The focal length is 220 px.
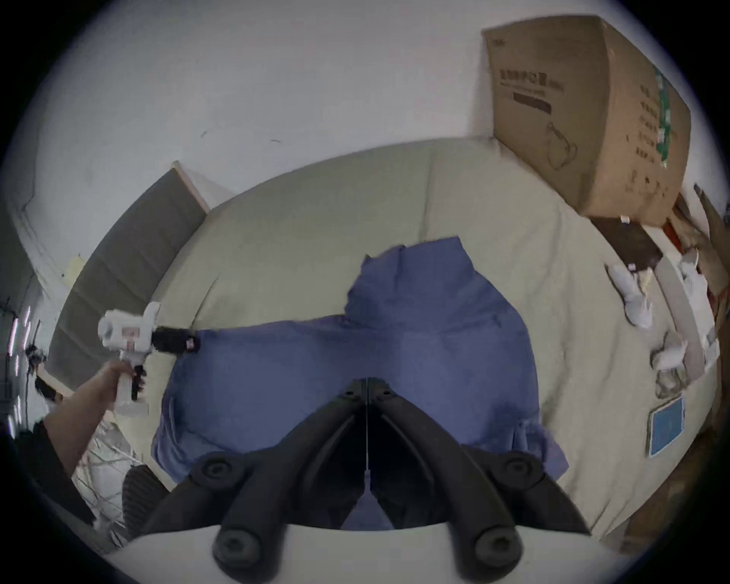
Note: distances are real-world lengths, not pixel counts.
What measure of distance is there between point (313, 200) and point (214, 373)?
0.501 meters

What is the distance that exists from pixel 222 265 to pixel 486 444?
2.208 feet

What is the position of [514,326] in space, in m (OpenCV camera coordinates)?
(0.191, 0.043, 0.231)

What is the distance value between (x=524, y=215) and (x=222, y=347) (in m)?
0.638

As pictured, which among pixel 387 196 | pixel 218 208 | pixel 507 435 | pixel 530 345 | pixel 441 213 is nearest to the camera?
pixel 507 435

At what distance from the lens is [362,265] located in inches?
14.15

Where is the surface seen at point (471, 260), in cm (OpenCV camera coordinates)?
(16.8, -5.1, 31.1)

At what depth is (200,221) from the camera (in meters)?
0.924

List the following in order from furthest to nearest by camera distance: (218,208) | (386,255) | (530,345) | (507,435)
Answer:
(218,208), (386,255), (530,345), (507,435)

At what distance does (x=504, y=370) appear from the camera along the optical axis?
0.206 m

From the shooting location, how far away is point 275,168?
85.2 centimetres

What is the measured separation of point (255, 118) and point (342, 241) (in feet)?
2.633

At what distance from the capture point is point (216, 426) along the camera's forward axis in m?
0.244

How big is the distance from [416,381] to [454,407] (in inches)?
2.10

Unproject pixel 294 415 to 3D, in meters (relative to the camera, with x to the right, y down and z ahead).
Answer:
(-0.090, 0.158, 0.238)

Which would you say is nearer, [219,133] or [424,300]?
[424,300]

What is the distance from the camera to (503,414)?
17.8 cm

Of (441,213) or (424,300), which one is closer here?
(424,300)

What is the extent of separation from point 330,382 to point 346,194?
467 millimetres

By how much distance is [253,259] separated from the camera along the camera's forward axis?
0.477 meters

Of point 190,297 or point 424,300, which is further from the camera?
point 190,297

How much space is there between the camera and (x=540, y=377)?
0.613 feet

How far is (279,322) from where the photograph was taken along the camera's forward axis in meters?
0.335
